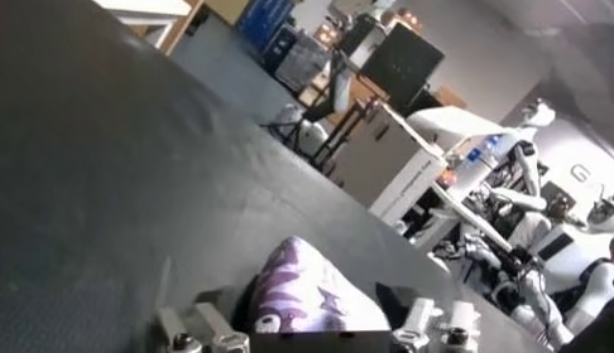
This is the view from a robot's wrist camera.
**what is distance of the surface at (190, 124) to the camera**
Approx. 16.9 inches.

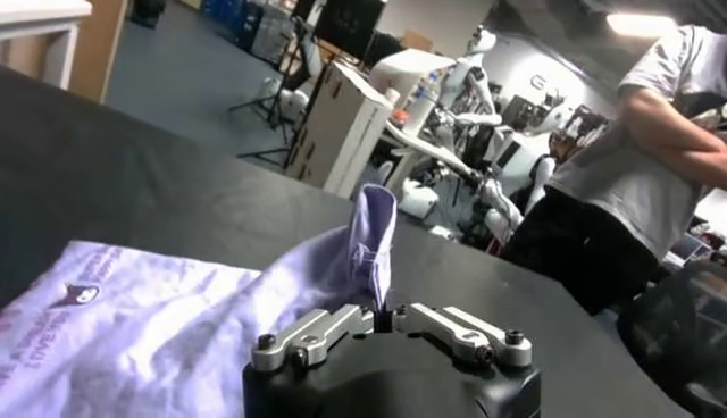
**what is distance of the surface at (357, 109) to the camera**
Approx. 51.1 inches.

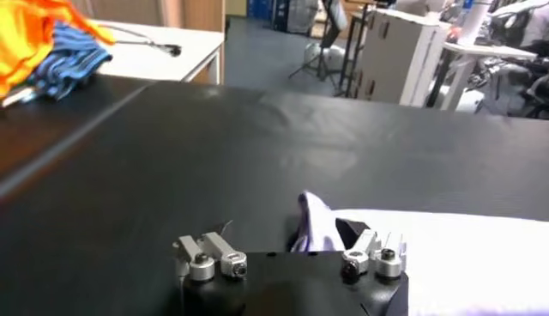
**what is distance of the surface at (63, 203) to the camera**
Approx. 10.2 inches.

